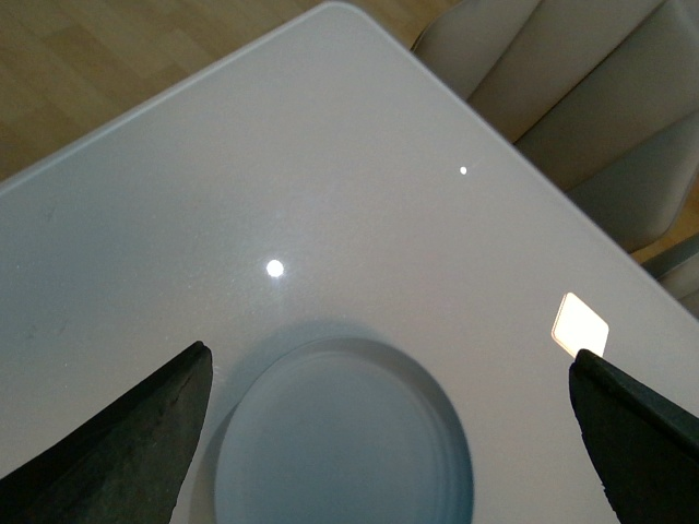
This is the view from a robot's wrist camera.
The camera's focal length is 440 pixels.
1. Which one is more in the foreground, the plate seen at (345, 438) or the surface at (176, 145)?
Options: the plate seen at (345, 438) | the surface at (176, 145)
the plate seen at (345, 438)
2. If I'm looking through this camera, how far away is the surface at (626, 175)?
Options: 45.9 inches | 14.5 inches | 25.8 inches
25.8 inches
3. How far into the scene is the surface at (637, 437), counting from the camera?
Options: 3.1 inches | 1.7 inches | 0.9 inches | 0.5 inches
3.1 inches
4. Need depth of the surface at (283, 62) from the camera.
Options: 19.4 inches | 10.7 inches
19.4 inches
5. What's the additional depth of the surface at (641, 139) compared with the surface at (532, 294)?
Options: 5.6 inches | 3.4 inches
5.6 inches
